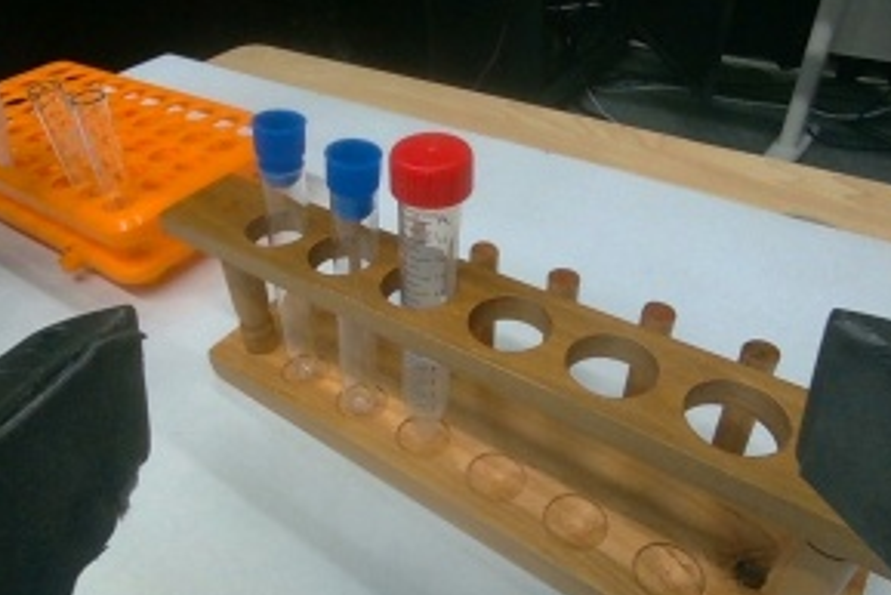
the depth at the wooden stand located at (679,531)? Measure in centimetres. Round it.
21 centimetres

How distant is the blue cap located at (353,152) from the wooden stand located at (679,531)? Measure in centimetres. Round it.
15 centimetres

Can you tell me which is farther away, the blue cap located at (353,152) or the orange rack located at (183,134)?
The orange rack

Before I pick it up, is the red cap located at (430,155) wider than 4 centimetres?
No

